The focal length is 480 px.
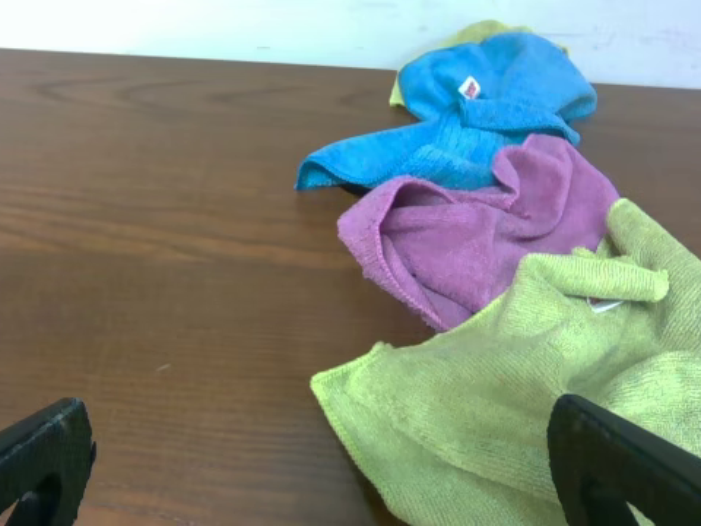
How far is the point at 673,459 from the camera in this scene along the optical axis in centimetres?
7.1

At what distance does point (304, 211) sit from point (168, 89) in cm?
25.1

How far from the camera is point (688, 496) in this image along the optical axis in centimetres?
6.5

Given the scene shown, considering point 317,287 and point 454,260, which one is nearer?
point 454,260

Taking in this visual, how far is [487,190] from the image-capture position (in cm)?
35.3

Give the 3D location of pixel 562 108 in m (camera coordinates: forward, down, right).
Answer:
(0.444, -0.140, 0.192)

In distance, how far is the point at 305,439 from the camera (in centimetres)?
23.6

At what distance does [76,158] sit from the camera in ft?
1.28

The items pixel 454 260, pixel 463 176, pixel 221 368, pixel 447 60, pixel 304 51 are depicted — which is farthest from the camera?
pixel 304 51

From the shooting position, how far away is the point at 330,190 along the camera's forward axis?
38.8cm

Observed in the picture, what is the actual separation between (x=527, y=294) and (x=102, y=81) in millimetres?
489

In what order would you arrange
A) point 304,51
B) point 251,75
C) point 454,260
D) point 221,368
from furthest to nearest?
point 304,51 > point 251,75 > point 454,260 > point 221,368

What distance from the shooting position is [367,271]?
0.28 m

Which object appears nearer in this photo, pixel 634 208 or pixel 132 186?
pixel 634 208

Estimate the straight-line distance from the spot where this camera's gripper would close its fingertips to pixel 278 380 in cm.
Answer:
17.0

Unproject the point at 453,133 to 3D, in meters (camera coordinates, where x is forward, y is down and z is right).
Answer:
(0.397, -0.106, 0.084)

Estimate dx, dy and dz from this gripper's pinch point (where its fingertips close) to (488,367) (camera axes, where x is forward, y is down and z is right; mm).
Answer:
(124, 13, 70)

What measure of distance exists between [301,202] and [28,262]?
19.8 centimetres

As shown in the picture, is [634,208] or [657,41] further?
[657,41]

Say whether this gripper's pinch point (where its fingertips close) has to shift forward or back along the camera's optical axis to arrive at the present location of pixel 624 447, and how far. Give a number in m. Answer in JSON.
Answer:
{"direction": "back", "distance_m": 0.018}

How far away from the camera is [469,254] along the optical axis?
0.29m

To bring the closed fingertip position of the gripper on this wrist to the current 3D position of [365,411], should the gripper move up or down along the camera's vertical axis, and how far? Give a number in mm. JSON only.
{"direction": "down", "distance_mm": 40}

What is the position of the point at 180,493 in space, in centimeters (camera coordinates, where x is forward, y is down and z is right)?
(21.2, 10.6, -7.8)

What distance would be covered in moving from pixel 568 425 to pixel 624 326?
207 mm

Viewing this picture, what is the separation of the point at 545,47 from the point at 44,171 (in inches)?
18.36

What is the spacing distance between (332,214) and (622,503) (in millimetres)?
299

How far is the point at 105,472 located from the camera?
8.43 inches
